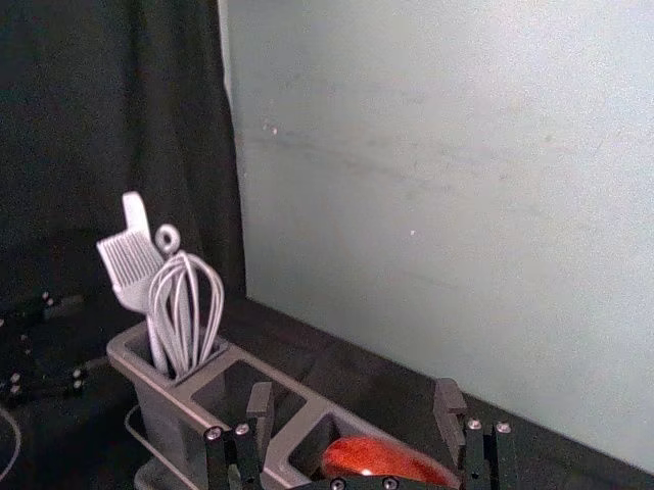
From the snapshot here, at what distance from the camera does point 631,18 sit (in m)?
0.495

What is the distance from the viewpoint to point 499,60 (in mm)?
583

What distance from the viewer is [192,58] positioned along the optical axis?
0.771 metres

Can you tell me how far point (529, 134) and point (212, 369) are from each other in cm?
56.4

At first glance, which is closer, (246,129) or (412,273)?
(412,273)

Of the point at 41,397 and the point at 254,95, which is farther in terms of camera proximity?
the point at 254,95

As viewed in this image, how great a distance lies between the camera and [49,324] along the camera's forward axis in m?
0.547

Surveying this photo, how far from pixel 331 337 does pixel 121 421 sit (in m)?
0.264

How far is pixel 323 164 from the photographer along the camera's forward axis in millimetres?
808

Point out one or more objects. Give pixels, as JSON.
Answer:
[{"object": "red-brown spoon bowl", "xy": [384, 460]}]

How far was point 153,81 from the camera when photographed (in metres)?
0.760

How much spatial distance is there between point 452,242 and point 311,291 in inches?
14.60

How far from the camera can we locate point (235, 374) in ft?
0.935

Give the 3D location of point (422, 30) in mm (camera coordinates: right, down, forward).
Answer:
(149, -335, 619)

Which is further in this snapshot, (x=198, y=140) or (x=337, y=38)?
(x=198, y=140)

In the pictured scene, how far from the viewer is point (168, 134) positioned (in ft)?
2.687

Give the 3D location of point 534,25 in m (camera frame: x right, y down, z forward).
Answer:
(0.285, -0.303, 0.545)

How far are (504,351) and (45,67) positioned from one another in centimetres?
94.2
